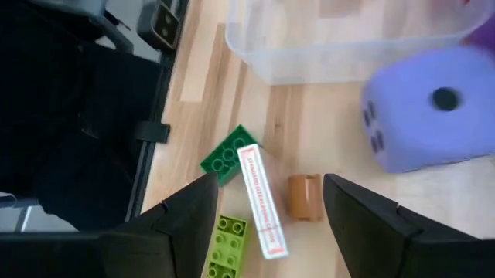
Q1. Which side of the purple die at (429, 116) is its near side to the gripper, left or right, as the camera sees it?
A1. left

Q2. Measuring the gap starting at the gripper and ending at the purple die at (429, 116), which direction would the ruler point, from the camera's view, right or left?
A2. right

